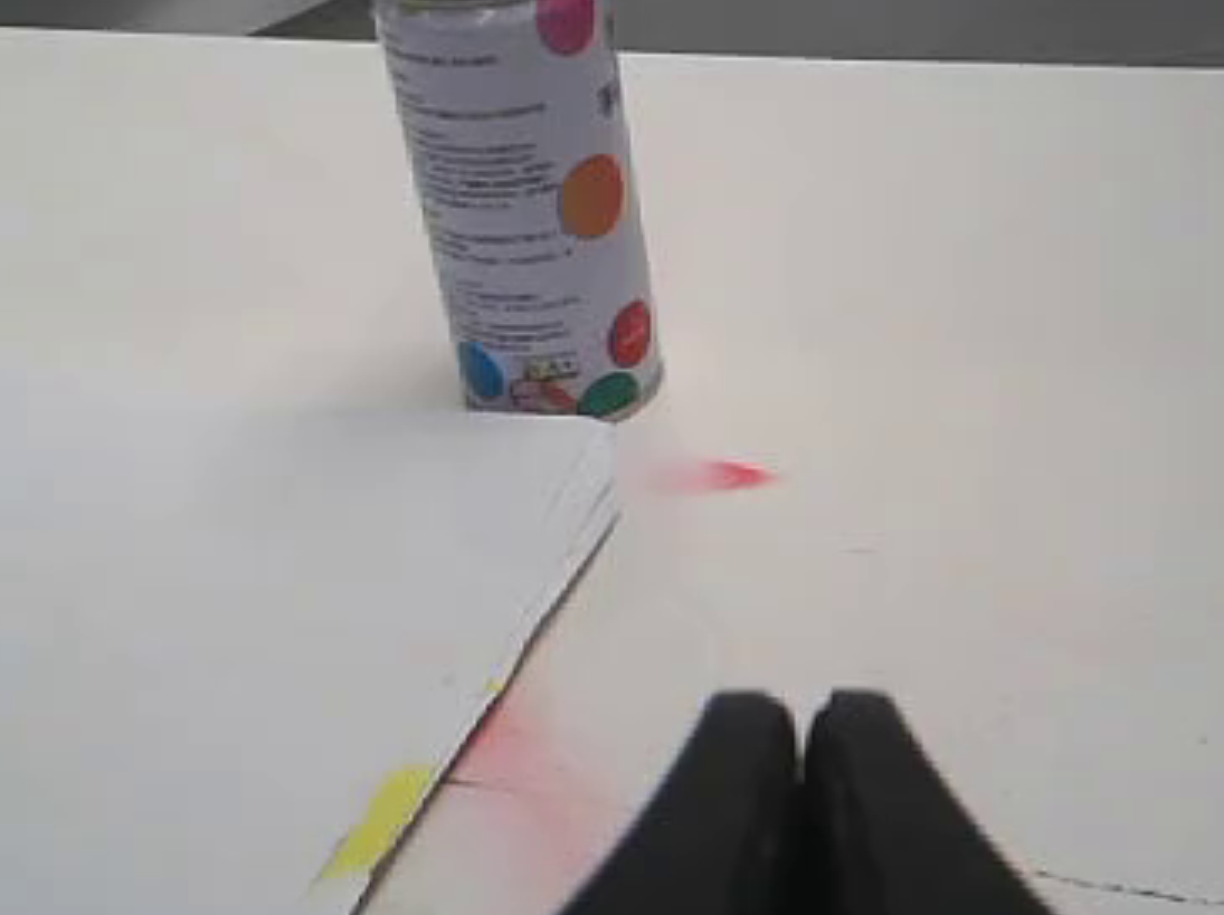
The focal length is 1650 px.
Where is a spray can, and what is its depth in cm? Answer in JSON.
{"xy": [518, 169], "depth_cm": 42.9}
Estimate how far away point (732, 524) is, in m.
0.436
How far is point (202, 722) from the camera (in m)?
0.385
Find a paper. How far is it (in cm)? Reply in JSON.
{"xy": [78, 708], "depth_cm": 39.2}
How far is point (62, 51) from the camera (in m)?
0.775
